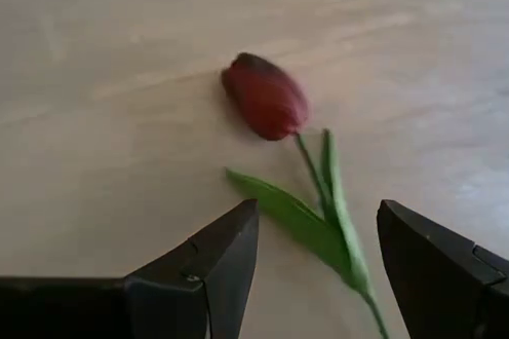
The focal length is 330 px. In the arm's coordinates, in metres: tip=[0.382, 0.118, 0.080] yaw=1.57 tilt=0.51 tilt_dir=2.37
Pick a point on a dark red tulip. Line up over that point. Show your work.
Dark red tulip: at (265, 92)
Spot straight below the gripper: (243, 193)
Gap right in the picture ≈ 0.005 m
Gap up in the picture ≈ 0.052 m
Picture right, in the arm's axes = (cos(yaw), sin(yaw)) = (cos(1.57), sin(1.57)) = (0.001, 1.000)
Picture up, in the arm's axes = (-sin(yaw), cos(yaw)) = (-1.000, 0.001)
Move = gap right × picture right + gap up × picture up = 0.005 × (0.001, 1.000) + 0.052 × (-1.000, 0.001) = (-0.052, 0.005) m
New position = tip + move = (0.382, 0.118) + (-0.052, 0.005) = (0.330, 0.123) m
Length of the move = √((-0.052)² + 0.005²) = 0.052 m
Lined up before the move (within 0.02 m)? 0.052 ≥ 0.02, so no
